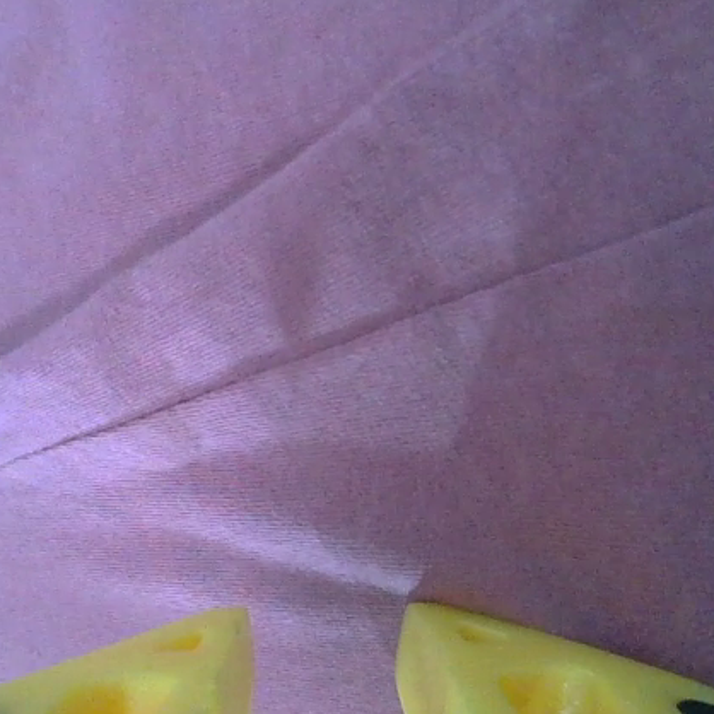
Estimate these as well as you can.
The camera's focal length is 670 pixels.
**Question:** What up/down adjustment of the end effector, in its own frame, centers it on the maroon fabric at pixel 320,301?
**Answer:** up by 4.3 cm

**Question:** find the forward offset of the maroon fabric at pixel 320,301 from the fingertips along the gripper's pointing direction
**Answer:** about 1.7 cm

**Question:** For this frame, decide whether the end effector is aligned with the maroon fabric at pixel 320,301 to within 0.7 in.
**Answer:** no

